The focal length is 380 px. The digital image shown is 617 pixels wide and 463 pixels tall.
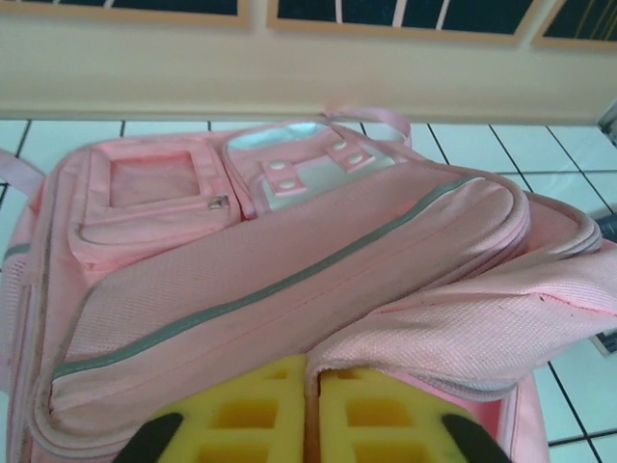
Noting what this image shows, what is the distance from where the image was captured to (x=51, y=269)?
0.29 m

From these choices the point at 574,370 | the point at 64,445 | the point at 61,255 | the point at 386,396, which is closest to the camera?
the point at 386,396

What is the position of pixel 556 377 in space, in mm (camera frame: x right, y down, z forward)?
(229, 132, 345)

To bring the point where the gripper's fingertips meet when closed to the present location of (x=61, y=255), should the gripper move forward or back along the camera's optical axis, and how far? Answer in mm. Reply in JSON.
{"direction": "forward", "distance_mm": 208}

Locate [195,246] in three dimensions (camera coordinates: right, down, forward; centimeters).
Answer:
(-9.2, 1.0, 31.3)

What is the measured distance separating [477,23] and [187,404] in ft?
1.79

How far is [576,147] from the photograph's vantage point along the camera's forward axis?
55.7 centimetres

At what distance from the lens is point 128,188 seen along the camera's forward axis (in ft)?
1.23

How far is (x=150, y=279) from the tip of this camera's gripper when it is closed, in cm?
22.8

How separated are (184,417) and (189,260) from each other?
0.814 feet

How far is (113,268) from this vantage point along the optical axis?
312 millimetres

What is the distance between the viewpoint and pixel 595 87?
580mm

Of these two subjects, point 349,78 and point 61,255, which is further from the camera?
point 349,78

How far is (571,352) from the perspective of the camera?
36.1cm

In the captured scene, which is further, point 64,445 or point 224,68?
point 224,68

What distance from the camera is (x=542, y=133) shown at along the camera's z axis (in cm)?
56.4

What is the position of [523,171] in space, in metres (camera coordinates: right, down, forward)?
(0.291, -0.084, 0.507)

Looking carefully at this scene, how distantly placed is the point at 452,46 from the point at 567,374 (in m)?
0.40

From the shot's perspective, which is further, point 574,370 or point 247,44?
point 247,44

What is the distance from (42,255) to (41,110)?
9.46 inches

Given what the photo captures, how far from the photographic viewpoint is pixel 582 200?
0.49m

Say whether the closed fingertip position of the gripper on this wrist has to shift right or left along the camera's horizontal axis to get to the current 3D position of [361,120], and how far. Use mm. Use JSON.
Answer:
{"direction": "right", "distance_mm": 73}

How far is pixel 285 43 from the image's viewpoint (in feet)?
1.46

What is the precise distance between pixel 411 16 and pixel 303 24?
5.08 inches

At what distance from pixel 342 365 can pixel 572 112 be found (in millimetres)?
716

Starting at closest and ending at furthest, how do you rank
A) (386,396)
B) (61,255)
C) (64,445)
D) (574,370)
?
1. (386,396)
2. (64,445)
3. (61,255)
4. (574,370)

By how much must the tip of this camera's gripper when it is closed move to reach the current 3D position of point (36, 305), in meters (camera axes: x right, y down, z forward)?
(-0.196, 0.017, 0.178)
